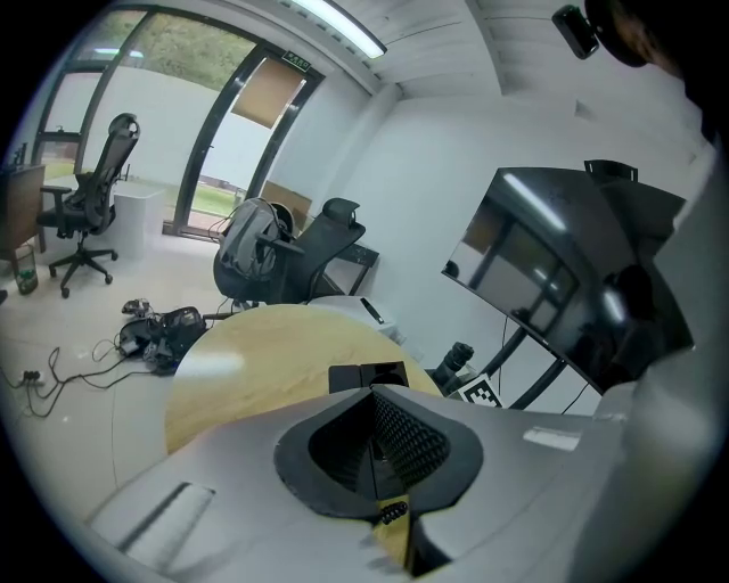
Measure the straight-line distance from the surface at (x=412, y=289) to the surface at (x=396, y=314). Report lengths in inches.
8.8 in
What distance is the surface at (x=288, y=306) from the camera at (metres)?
0.433 m
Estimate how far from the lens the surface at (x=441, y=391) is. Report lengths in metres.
0.574 m
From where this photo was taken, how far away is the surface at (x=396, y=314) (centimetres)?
125.4 cm
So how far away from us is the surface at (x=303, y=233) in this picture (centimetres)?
112.7 cm
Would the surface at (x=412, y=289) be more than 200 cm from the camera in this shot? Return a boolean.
false
